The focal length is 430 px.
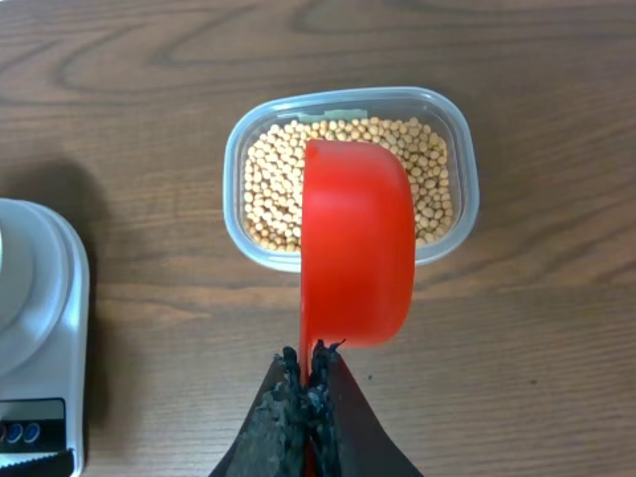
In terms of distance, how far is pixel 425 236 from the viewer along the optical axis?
0.28 m

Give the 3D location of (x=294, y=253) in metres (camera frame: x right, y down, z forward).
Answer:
(-0.015, 0.009, 0.269)

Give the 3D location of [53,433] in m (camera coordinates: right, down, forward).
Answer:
(-0.195, 0.145, 0.306)

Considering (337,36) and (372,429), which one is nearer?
(372,429)

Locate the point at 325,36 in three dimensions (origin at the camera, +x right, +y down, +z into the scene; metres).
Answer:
(0.006, -0.184, 0.389)

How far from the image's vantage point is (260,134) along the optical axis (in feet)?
0.97

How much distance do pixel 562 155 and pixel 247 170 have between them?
24.6 centimetres

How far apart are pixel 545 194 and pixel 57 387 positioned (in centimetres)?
39.8

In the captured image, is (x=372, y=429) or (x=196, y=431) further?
(x=196, y=431)

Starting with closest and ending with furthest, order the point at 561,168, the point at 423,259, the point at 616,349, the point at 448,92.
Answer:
the point at 423,259 → the point at 616,349 → the point at 561,168 → the point at 448,92

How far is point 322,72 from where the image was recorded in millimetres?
380

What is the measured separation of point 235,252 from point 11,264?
0.16 meters

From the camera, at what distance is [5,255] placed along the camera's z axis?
0.28 meters

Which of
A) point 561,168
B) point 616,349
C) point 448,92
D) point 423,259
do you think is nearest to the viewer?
point 423,259

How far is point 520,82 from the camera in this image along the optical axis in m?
0.36

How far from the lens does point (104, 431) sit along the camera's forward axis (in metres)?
0.32

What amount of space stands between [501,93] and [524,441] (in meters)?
0.27

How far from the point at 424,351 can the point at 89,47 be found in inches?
16.41

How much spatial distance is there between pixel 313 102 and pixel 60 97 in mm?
270

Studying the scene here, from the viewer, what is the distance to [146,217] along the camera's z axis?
360 mm

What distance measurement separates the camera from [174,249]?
35.1 cm

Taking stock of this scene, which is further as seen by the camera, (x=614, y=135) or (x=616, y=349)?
(x=614, y=135)

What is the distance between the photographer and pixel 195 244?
0.35 m
